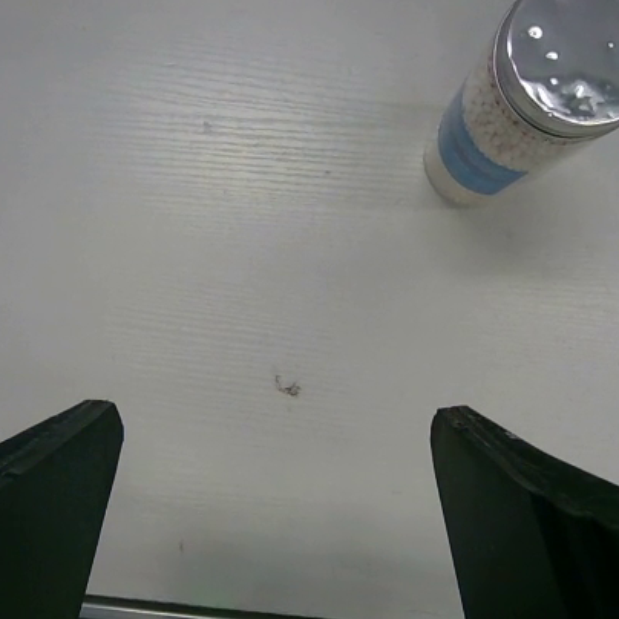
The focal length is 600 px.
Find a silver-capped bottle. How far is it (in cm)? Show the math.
Pixel: (575, 60)
Endpoints: (487, 53), (610, 131)
Apparent size = √((610 - 487)² + (131 - 53)²) = 146 px
Actual size ≈ 5.2 cm
Distance from the camera = focal length · actual size / apparent size = 600 · 5.2 / 146 = 21.4 cm
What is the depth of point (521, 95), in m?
0.21
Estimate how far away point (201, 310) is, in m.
0.36
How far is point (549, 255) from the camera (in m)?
0.35
